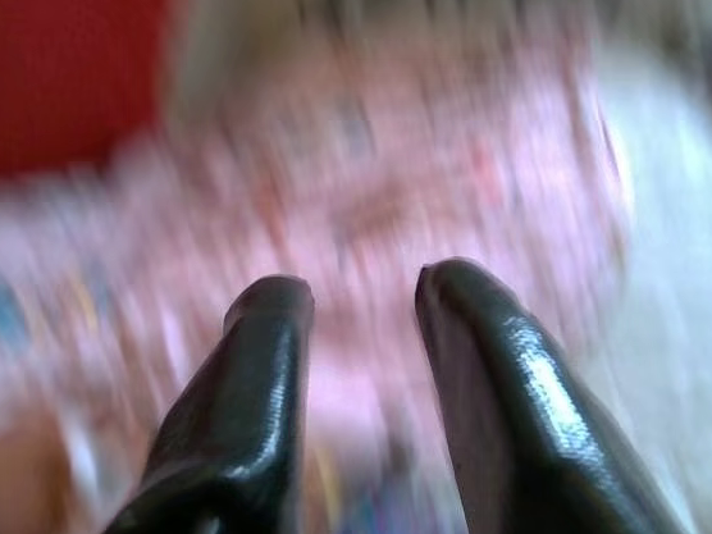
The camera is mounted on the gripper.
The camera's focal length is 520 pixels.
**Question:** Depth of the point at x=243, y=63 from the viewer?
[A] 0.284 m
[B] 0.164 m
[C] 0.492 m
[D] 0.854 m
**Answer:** D

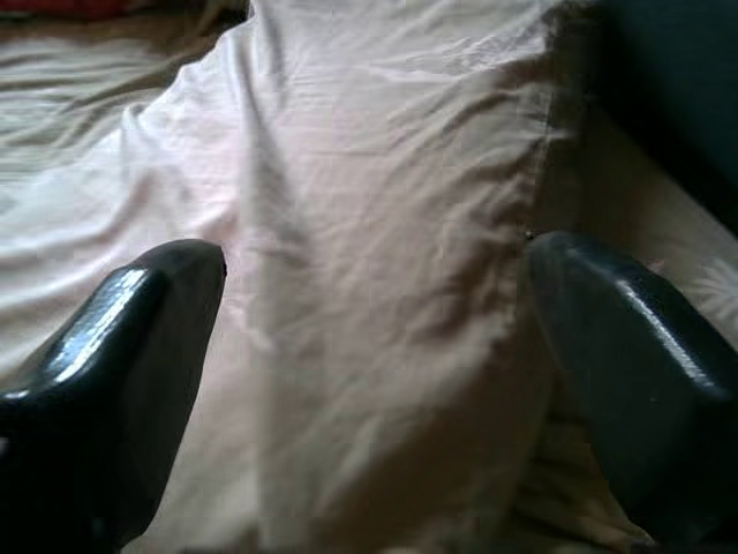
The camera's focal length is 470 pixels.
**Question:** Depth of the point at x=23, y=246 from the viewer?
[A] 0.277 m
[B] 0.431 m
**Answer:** A

